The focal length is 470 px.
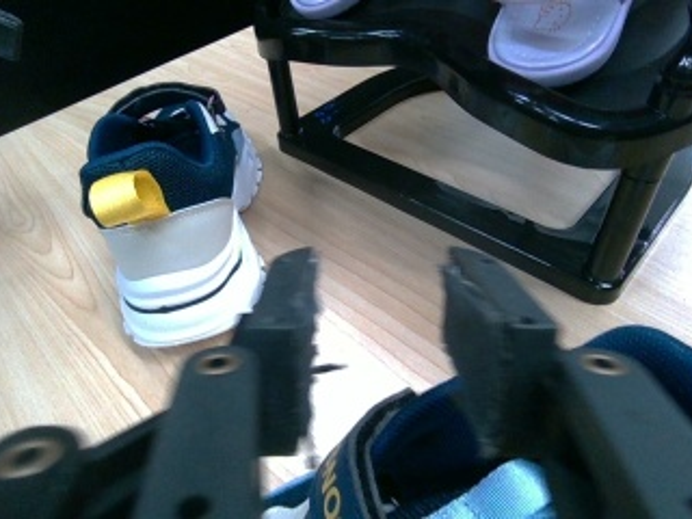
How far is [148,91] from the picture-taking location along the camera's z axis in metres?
0.27

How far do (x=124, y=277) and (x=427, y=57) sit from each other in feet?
0.62

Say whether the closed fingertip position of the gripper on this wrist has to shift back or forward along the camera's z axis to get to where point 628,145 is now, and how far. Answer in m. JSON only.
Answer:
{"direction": "forward", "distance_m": 0.072}

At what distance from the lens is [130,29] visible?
612mm

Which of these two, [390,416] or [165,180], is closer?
[390,416]

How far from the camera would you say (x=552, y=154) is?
0.20m

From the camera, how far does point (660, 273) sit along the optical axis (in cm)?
25.9

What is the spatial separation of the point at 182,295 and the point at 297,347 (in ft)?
0.56

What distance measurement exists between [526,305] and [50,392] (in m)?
0.26

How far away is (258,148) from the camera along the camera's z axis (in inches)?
15.37

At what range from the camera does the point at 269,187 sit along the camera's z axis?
352mm

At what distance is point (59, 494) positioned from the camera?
0.05 metres

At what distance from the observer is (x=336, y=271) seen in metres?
0.29

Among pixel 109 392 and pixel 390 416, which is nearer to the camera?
pixel 390 416

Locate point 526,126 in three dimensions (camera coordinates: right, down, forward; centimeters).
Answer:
(7.7, -5.7, 20.1)

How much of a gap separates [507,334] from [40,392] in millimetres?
261

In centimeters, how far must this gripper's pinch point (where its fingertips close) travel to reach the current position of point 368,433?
3.7

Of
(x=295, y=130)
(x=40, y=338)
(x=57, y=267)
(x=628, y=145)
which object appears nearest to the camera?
(x=628, y=145)

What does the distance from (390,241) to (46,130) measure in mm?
378

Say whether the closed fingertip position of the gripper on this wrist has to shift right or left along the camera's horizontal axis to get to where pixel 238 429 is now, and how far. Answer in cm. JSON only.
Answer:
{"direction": "left", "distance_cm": 2.0}

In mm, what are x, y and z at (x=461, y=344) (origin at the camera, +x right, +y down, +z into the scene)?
(23, 17, 92)

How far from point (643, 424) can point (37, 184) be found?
1.480ft

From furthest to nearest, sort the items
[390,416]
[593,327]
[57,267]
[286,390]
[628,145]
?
[57,267] > [593,327] > [628,145] > [390,416] > [286,390]

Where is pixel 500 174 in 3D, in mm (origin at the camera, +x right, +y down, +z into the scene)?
(110, -61, 334)

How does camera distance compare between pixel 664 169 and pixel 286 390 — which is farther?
pixel 664 169

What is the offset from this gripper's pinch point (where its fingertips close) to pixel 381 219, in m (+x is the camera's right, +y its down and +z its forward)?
(0.016, -0.033, 0.201)

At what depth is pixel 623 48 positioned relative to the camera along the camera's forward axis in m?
0.20
